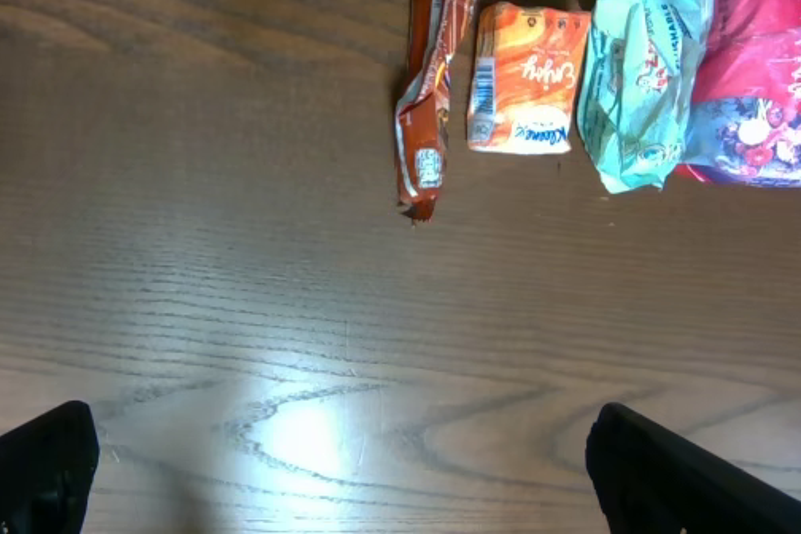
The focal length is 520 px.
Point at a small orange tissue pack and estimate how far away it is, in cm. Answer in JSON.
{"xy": [533, 40], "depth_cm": 25.7}
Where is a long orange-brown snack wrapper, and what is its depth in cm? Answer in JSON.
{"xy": [423, 134], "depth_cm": 25.4}
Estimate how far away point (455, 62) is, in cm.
28.5
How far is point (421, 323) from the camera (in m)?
0.32
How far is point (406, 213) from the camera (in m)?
0.28
